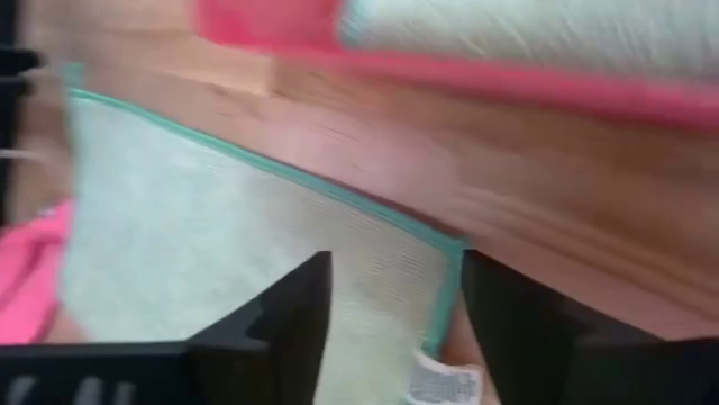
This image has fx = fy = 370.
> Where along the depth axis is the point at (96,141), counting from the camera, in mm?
approximately 332 mm
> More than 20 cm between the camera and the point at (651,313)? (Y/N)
N
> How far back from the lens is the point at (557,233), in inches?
approximately 4.8 in
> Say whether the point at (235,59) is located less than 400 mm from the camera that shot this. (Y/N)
Y
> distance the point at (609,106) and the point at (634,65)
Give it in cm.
approximately 1.3 cm
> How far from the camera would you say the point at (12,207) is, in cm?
approximately 48.7 cm
